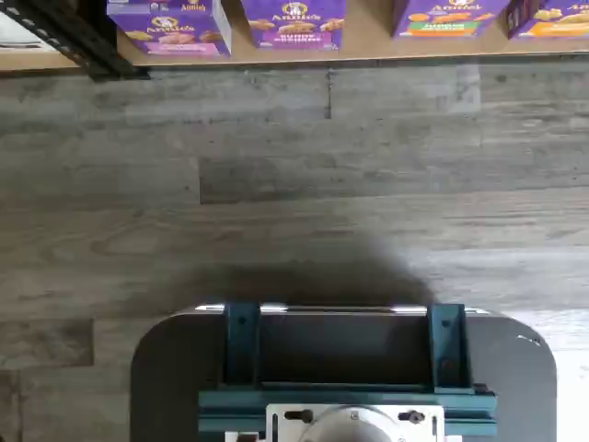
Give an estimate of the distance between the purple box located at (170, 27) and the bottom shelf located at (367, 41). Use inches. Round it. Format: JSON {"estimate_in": 13}
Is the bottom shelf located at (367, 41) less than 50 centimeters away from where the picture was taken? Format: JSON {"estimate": false}
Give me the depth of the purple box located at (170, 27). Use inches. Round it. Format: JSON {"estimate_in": 30}
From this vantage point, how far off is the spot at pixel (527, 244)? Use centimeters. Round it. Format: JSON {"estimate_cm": 98}
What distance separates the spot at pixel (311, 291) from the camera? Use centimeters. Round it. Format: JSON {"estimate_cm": 98}
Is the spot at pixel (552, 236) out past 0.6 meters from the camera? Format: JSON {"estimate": true}
